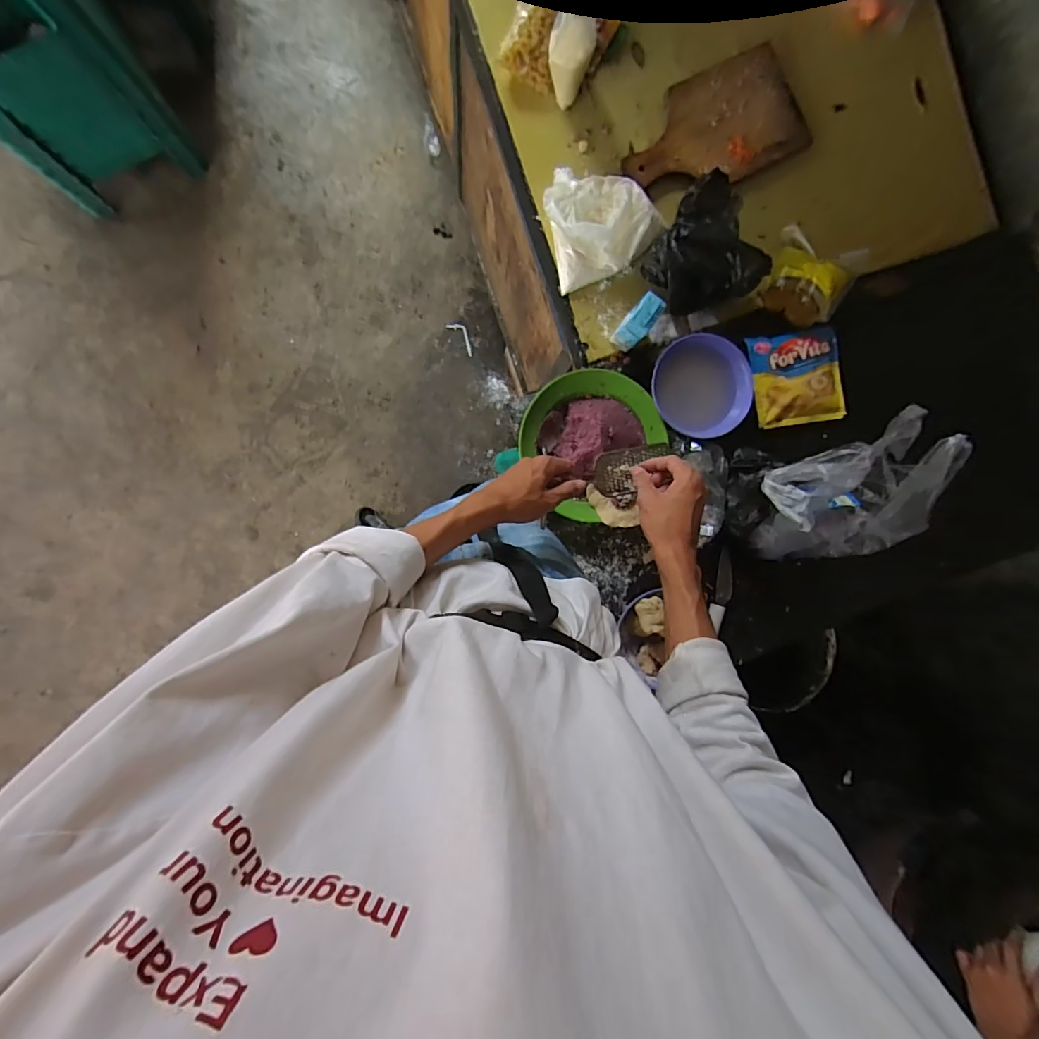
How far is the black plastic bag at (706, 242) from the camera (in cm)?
69.7
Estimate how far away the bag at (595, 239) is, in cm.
68.8
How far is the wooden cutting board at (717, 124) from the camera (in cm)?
71.3
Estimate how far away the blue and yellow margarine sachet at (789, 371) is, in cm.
72.8
